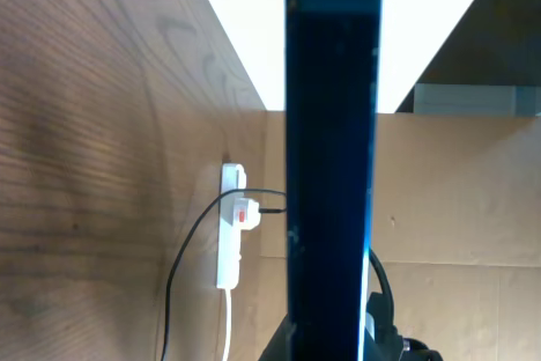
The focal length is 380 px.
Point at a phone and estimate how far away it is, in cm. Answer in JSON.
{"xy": [332, 166], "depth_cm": 5.2}
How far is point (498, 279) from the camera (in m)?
1.00
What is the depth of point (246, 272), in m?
0.86
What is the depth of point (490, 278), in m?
1.00
